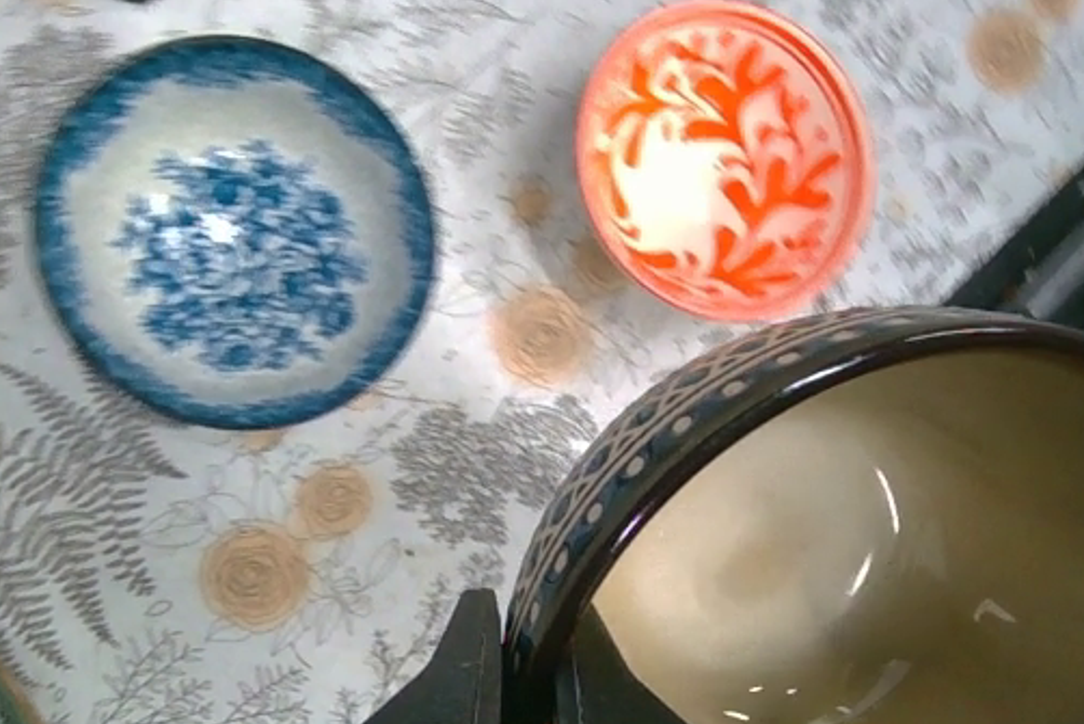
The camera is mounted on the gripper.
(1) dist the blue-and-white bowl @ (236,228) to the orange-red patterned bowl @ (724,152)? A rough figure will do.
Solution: It's about 19cm.
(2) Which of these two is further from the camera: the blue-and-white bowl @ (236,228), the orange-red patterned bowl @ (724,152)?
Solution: The more distant is the orange-red patterned bowl.
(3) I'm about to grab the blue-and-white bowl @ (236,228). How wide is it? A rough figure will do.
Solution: The blue-and-white bowl @ (236,228): about 12cm.
